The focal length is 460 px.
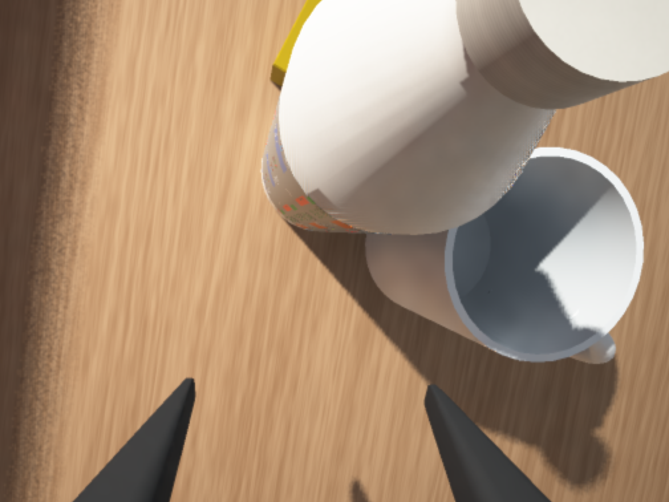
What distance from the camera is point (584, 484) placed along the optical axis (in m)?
0.311

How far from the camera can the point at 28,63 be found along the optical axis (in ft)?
0.758

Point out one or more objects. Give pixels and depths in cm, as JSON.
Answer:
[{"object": "bottle", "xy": [424, 101], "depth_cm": 8.4}, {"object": "mug", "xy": [527, 263], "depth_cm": 24.7}]

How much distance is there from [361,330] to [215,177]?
124 millimetres

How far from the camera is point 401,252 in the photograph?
0.212 m

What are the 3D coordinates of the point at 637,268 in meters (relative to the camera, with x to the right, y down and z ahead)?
(0.115, 0.007, 0.184)

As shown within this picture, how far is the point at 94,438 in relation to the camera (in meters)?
0.246

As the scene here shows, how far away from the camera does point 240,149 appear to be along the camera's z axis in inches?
10.05

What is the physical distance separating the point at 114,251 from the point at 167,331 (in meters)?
0.053

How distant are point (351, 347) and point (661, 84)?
0.833 ft

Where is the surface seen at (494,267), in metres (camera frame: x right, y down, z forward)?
(0.093, 0.010, 0.276)

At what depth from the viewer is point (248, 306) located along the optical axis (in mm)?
260

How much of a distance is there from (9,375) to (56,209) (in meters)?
0.095

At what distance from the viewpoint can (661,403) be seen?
319mm

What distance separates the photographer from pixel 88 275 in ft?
0.792
